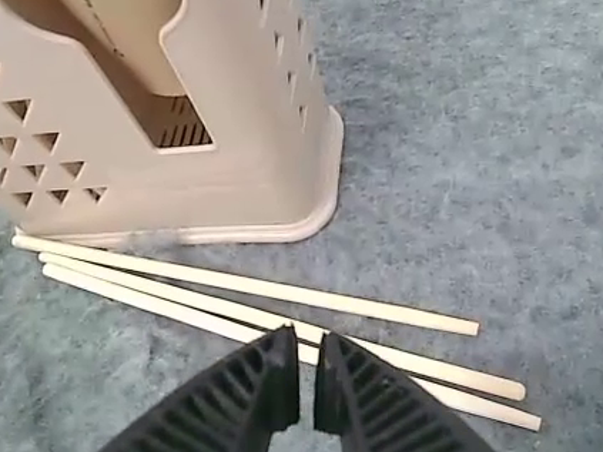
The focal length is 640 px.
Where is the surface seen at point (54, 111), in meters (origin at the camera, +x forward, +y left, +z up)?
(0.204, 0.076, 0.035)

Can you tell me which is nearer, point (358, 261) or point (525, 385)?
point (525, 385)

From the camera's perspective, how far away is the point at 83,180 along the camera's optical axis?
9.23 inches

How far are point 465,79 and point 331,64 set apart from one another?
6.1 cm

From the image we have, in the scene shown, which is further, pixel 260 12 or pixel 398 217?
pixel 398 217

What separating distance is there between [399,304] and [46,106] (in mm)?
129

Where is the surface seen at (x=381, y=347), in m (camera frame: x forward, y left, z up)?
(0.210, -0.026, -0.040)

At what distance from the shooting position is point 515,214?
0.224 meters

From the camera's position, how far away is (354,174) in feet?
0.826

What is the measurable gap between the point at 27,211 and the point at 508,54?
20.3 centimetres

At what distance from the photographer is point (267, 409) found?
0.114 metres

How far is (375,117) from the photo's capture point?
10.41 inches

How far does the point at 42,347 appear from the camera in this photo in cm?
24.7

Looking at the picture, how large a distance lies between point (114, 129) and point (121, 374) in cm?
8.6

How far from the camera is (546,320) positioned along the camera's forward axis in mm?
202

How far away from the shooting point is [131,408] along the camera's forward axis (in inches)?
8.82

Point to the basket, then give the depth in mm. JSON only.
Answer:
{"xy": [90, 53], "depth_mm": 189}

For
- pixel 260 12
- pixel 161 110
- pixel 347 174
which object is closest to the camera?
pixel 260 12
